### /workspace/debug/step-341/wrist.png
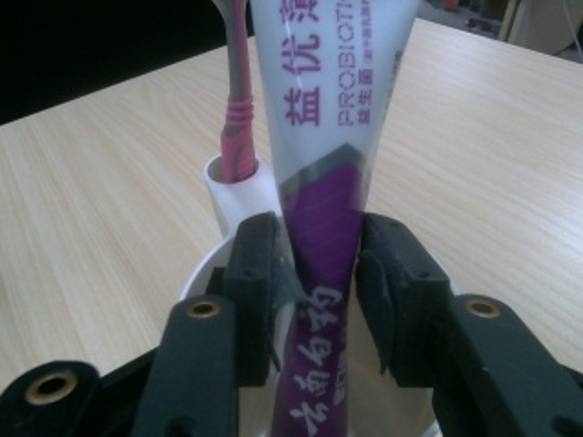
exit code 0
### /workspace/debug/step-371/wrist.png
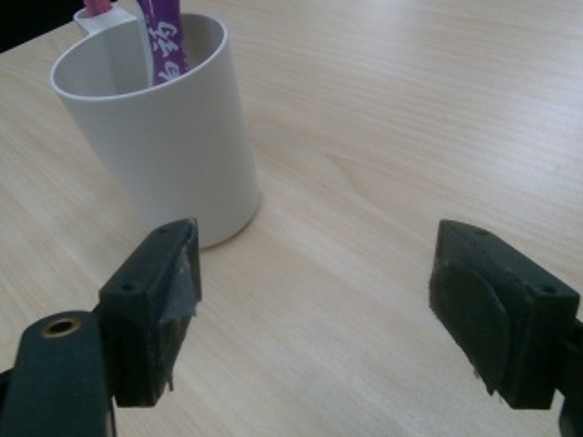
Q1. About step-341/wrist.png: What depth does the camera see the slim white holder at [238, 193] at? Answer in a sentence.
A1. The camera sees the slim white holder at [238, 193] at a depth of 5.3 in.

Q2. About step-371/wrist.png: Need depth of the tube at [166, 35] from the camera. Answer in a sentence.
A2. From where the picture was taken, the tube at [166, 35] is about 6.2 in away.

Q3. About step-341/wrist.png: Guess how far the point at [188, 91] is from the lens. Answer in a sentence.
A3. The point at [188, 91] appears at a camera distance of 15.7 in.

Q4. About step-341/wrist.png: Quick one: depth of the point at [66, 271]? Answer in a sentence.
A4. The image puts the point at [66, 271] at a depth of 9.5 in.

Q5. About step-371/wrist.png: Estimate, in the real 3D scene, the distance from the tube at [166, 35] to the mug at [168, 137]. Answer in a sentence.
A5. The 3D distance between the tube at [166, 35] and the mug at [168, 137] comes to 1.7 in.

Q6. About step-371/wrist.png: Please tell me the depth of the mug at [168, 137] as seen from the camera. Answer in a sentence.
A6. From the lens, the mug at [168, 137] is about 6.1 in away.

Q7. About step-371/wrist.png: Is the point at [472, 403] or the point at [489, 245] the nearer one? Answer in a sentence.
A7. Out of the point at [472, 403] and the point at [489, 245], closest to the camera is the point at [489, 245].

